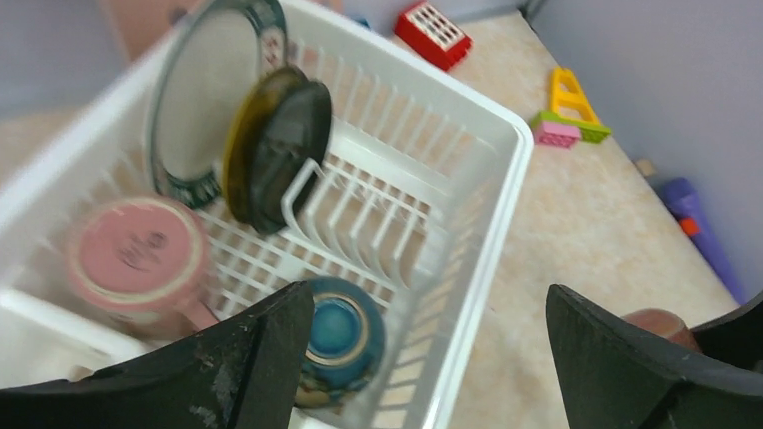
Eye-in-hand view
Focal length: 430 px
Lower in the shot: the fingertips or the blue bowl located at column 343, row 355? In the shot, the blue bowl located at column 343, row 355 appears lower than the fingertips.
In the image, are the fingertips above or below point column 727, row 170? In the image, the fingertips are below point column 727, row 170.
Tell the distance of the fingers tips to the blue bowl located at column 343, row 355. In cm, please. Around 22.9 cm, I'd say.
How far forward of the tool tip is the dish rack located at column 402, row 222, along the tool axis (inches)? 10.0 in from the fingertips.
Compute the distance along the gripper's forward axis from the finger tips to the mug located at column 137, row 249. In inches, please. 3.9 in more.
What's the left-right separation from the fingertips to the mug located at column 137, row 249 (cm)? Around 19.4 cm left.
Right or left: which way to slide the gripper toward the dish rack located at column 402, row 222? Looks like left.
